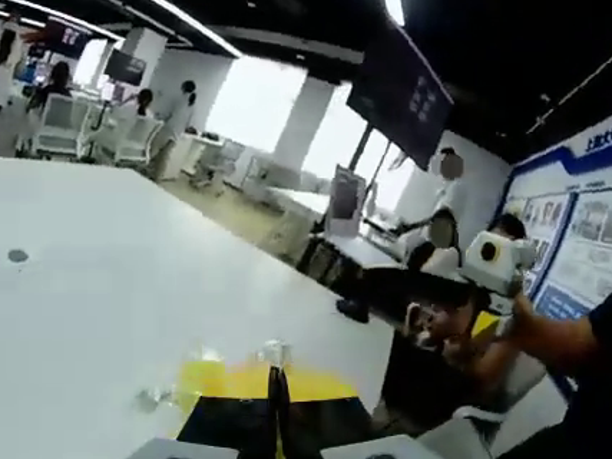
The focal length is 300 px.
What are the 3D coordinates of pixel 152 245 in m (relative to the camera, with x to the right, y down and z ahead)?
(-0.348, 0.039, 0.631)

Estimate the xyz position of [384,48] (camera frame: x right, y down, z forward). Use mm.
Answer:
(248, -538, 773)

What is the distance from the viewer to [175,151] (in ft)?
12.531

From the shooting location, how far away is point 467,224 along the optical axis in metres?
4.258

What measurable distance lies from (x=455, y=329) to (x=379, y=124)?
726mm

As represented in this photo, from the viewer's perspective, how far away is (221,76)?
531.9cm

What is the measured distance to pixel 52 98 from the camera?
61.97 inches

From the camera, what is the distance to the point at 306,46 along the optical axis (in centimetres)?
392.8

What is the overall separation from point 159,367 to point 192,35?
6635 mm

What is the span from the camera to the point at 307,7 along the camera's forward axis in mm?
3000

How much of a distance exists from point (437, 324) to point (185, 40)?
22.207 ft

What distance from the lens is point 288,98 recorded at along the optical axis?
198.43 inches

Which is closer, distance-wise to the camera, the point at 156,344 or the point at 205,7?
the point at 156,344

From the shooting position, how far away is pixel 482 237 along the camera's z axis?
32.0 cm

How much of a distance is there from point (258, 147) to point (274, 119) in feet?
1.854

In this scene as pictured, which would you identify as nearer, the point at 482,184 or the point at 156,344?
the point at 156,344

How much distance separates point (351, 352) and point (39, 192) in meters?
0.850

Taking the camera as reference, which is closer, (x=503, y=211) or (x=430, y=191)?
(x=503, y=211)

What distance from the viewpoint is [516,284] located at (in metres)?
0.283

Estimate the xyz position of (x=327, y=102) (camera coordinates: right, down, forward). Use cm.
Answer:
(39.9, -216.2, 488.6)

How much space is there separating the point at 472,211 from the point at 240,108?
4412 millimetres

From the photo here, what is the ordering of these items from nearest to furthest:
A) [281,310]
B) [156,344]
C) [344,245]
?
1. [156,344]
2. [281,310]
3. [344,245]

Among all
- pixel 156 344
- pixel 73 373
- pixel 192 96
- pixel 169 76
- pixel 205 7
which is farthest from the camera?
pixel 169 76
